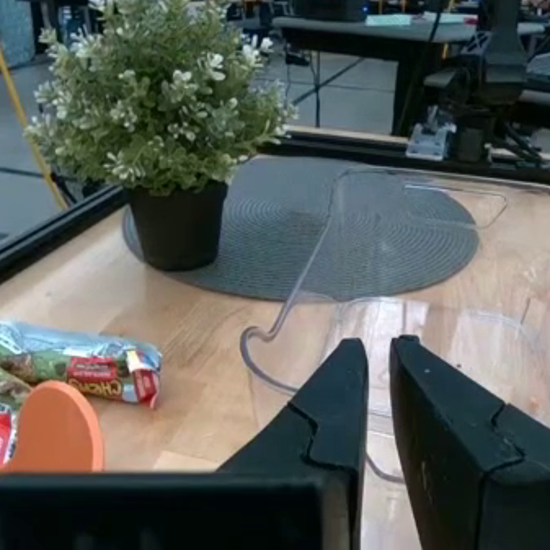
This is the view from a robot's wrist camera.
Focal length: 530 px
If you rotated this photo by 180 degrees, would the wrapper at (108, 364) be the lower of the two, compared with the potted plant? No.
Would a person facing the camera need to reach to their right to get the wrapper? Yes.
Would the wrapper appear on the left or right if this photo were shown mirrored? Right.
Would swinging the camera left bring the potted plant closer to the middle of the image? Yes.
